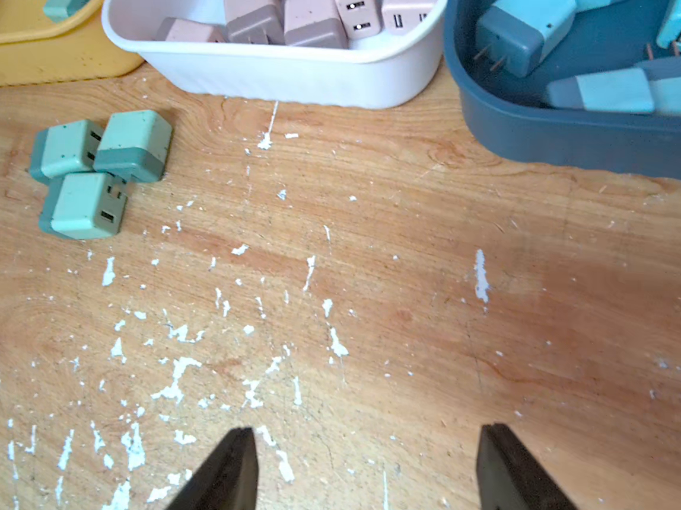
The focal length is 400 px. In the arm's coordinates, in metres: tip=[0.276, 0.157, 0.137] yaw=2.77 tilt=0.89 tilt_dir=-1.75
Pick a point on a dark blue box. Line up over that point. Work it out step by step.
Dark blue box: at (672, 151)
Where the gripper would land: (421, 423)
Offset right in the picture ≈ 0.125 m
Offset up in the picture ≈ 0.109 m
Picture right, in the arm's axes = (cos(yaw), sin(yaw)) = (cos(2.77), sin(2.77)) = (-0.932, 0.363)
Picture up, in the arm's axes = (-sin(yaw), cos(yaw)) = (-0.363, -0.932)
Move = offset right × picture right + offset up × picture up = 0.125 × (-0.932, 0.363) + 0.109 × (-0.363, -0.932) = (-0.156, -0.056) m
Goal = tip + move = (0.276, 0.157) + (-0.156, -0.056) = (0.120, 0.101) m
Distance to move = √((-0.156)² + (-0.056)²) = 0.166 m
Lined up before moving (within 0.02 m)? 0.166 ≥ 0.02, so no
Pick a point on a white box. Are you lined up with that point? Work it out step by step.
White box: at (290, 77)
Where the gripper would land: (421, 423)
Offset right in the picture ≈ -0.070 m
Offset up in the picture ≈ 0.185 m
Picture right, in the arm's axes = (cos(yaw), sin(yaw)) = (cos(2.77), sin(2.77)) = (-0.932, 0.363)
Picture up, in the arm's axes = (-sin(yaw), cos(yaw)) = (-0.363, -0.932)
Move = offset right × picture right + offset up × picture up = -0.070 × (-0.932, 0.363) + 0.185 × (-0.363, -0.932) = (-0.002, -0.198) m
Goal = tip + move = (0.276, 0.157) + (-0.002, -0.198) = (0.274, -0.041) m
Distance to move = √((-0.002)² + (-0.198)²) = 0.198 m
Lined up (within 0.02 m)? 0.198 ≥ 0.02, so no
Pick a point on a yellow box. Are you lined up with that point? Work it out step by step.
Yellow box: at (12, 52)
Where the gripper would land: (421, 423)
Offset right in the picture ≈ -0.310 m
Offset up in the picture ≈ 0.246 m
Picture right, in the arm's axes = (cos(yaw), sin(yaw)) = (cos(2.77), sin(2.77)) = (-0.932, 0.363)
Picture up, in the arm's axes = (-sin(yaw), cos(yaw)) = (-0.363, -0.932)
Move = offset right × picture right + offset up × picture up = -0.310 × (-0.932, 0.363) + 0.246 × (-0.363, -0.932) = (0.200, -0.342) m
Goal = tip + move = (0.276, 0.157) + (0.200, -0.342) = (0.476, -0.185) m
Distance to move = √(0.200² + (-0.342)²) = 0.396 m
Lined up (within 0.02 m)? 0.396 ≥ 0.02, so no
